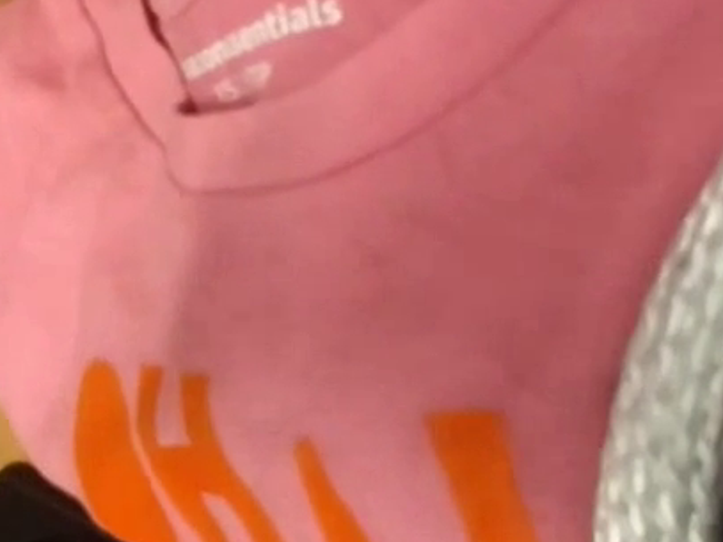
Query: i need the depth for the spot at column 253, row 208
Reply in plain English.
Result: It's roughly 20.2 cm from the lens.
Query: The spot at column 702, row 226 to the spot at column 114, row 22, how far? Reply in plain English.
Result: Somewhere around 11.4 cm.
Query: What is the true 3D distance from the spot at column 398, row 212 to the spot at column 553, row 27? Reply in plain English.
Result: approx 3.2 cm
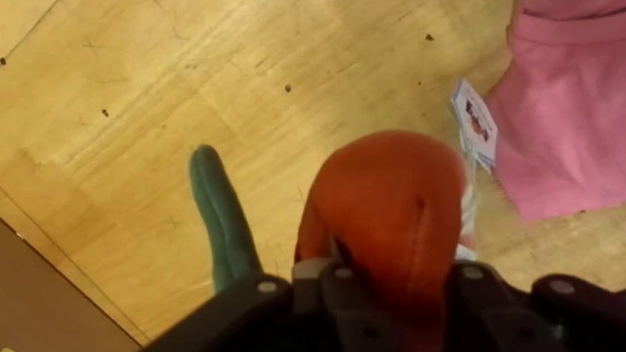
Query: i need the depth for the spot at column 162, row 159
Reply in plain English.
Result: It's roughly 39.8 cm from the lens.
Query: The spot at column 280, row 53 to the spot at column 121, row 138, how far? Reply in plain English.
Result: Somewhere around 14.6 cm.
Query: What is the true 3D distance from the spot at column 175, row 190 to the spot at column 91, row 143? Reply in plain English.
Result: approx 7.4 cm
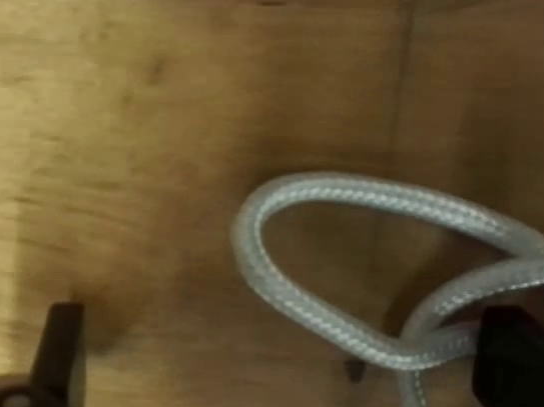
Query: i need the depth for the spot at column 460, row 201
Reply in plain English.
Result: It's roughly 16.2 cm from the lens.
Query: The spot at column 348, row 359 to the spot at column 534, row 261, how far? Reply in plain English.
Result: Somewhere around 4.4 cm.
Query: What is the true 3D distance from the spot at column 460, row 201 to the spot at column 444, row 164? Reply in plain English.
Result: approx 0.8 cm
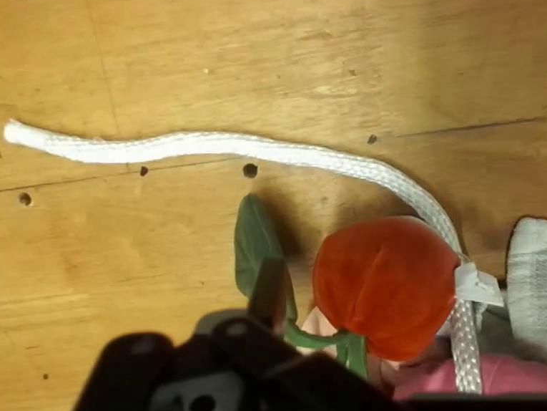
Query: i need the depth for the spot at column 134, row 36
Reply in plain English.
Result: It's roughly 32.4 cm from the lens.
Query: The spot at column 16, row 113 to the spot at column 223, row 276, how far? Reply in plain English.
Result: Somewhere around 16.9 cm.
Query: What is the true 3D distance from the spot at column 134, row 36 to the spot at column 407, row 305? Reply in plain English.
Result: approx 22.3 cm
